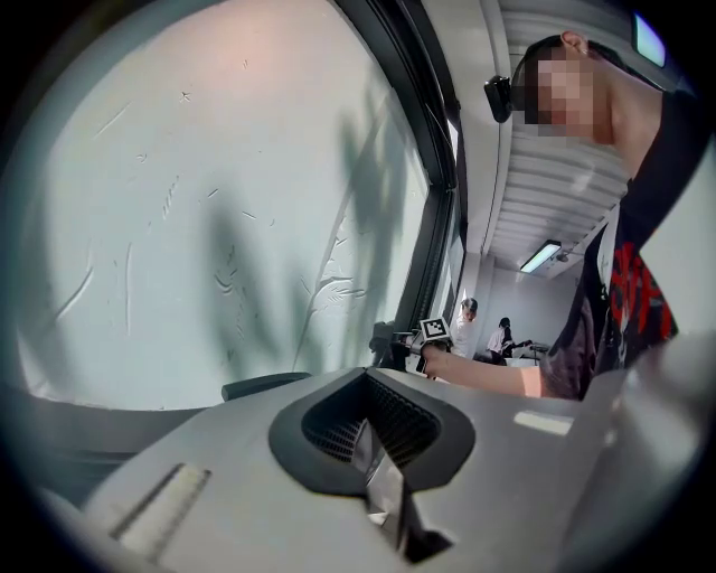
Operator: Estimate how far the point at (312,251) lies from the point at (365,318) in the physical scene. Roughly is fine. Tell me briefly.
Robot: Approximately 0.23 meters.
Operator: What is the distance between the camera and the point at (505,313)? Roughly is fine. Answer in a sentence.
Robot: It's roughly 2.62 meters from the lens.
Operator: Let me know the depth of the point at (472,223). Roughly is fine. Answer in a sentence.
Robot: It's about 1.99 meters away.
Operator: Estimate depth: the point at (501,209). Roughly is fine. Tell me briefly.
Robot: Approximately 1.73 meters.
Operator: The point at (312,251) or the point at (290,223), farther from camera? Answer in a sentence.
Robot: The point at (312,251) lies farther out.
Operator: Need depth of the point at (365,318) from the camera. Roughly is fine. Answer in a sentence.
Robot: It's about 0.41 meters away.
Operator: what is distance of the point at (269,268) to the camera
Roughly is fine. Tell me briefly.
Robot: Maybe 0.20 meters.
